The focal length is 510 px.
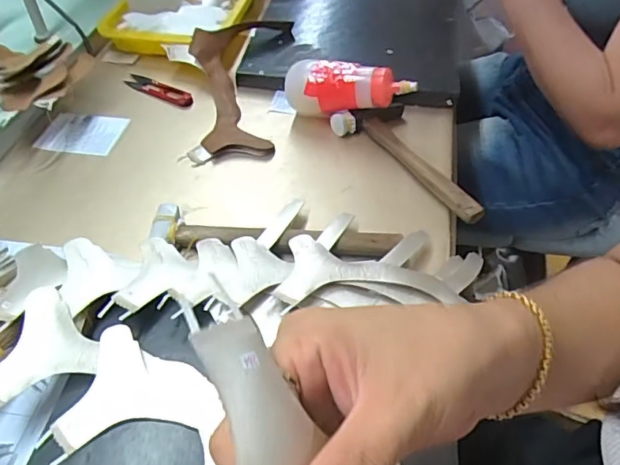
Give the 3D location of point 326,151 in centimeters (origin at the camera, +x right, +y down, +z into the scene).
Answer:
(2.0, -9.8, 62.3)

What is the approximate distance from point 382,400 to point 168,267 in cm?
33.5

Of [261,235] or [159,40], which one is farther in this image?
[159,40]

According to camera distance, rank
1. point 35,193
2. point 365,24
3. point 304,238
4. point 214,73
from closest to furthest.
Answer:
point 304,238, point 35,193, point 214,73, point 365,24

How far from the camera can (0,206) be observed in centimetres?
55.0

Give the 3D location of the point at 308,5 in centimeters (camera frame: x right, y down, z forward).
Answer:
(-0.2, -35.6, 80.7)

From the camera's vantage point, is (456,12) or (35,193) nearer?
(35,193)

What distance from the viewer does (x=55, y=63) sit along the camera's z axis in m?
0.632

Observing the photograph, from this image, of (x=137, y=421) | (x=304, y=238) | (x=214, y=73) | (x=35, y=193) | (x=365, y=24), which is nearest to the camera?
(x=137, y=421)

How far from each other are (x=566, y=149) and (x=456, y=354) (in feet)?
2.090

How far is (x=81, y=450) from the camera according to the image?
14.58 inches

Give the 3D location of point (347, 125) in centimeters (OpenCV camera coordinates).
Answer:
(4.6, -13.0, 62.4)

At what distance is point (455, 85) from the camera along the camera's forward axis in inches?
26.14

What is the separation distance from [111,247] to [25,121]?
0.660ft

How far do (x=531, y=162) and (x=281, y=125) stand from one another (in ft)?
1.156

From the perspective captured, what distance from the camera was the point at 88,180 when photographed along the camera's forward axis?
0.594m

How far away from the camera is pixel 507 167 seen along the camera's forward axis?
72.7cm

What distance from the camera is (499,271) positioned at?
1166mm

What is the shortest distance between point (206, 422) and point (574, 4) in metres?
0.624

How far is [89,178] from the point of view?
1.950 feet

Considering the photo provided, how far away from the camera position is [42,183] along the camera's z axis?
22.86 inches

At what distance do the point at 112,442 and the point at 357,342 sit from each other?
0.277 meters
